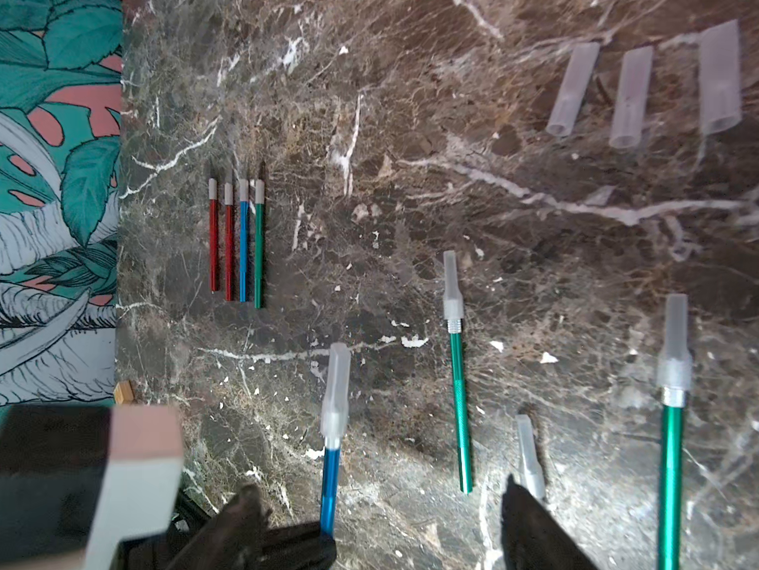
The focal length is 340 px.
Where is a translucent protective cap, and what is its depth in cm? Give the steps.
Position in the image: (450, 296)
Endpoints: (453, 251), (453, 320)
Apparent span = 320 − 251 = 69 px
Actual span ≈ 4.2 cm
Depth = focal length × actual span ÷ apparent span = 340 × 4.2 ÷ 69 = 20.7 cm
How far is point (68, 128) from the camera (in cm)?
51.5
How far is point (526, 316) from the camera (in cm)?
19.5
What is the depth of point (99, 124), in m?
0.543
